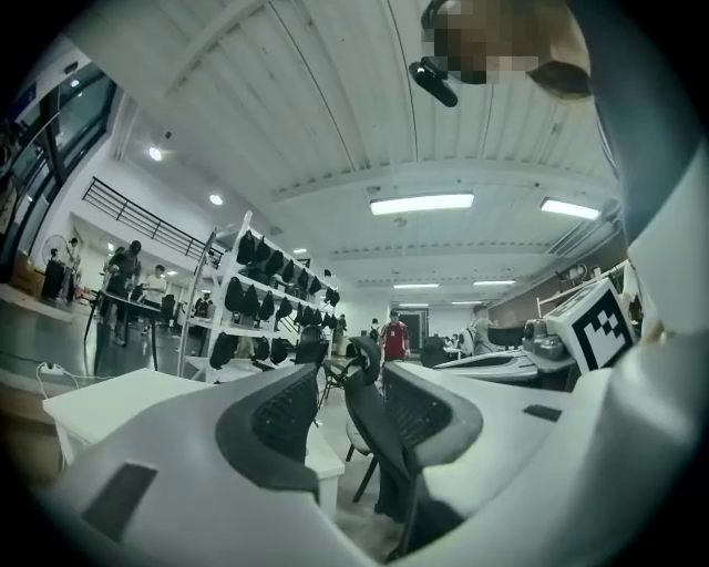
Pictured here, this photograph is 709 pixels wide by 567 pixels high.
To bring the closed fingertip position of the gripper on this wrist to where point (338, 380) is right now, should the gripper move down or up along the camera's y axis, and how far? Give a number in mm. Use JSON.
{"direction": "down", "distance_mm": 1271}

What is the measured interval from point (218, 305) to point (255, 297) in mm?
298

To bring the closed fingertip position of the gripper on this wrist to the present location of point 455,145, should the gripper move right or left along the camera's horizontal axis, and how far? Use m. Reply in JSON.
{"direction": "right", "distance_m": 1.063}

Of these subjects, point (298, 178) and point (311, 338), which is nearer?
point (311, 338)

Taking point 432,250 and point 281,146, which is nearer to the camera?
point 281,146

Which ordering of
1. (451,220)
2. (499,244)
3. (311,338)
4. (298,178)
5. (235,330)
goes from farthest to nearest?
(499,244), (451,220), (298,178), (311,338), (235,330)

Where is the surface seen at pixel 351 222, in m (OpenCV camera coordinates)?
(-0.026, -1.056, 2.779)

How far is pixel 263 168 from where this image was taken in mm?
1744

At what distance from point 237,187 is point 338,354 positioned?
577.3cm

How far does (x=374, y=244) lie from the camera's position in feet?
11.23

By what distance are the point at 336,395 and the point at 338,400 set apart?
0.21 m

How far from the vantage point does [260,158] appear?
160.0 centimetres

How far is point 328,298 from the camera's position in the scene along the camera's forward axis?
8.646ft

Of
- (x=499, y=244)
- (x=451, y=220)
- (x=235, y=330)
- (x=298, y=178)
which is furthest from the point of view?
(x=499, y=244)

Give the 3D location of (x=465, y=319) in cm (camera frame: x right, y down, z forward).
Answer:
(433.4, 139.9, 566.8)

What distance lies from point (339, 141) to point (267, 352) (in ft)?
7.20

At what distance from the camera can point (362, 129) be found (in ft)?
4.22

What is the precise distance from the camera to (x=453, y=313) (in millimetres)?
5845

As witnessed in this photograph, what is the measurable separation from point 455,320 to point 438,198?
5.65 metres

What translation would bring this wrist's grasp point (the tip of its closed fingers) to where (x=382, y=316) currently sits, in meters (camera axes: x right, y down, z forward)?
(1.010, 1.085, 5.544)

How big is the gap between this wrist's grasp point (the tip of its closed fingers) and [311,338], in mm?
1457

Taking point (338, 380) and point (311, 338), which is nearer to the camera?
point (311, 338)

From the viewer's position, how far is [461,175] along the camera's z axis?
4.878ft

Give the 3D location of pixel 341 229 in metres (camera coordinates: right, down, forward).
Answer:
(-0.213, -0.998, 3.025)

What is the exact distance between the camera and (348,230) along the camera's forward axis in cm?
305.0

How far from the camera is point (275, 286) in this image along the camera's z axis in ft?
5.88

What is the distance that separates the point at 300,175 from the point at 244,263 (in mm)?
1400
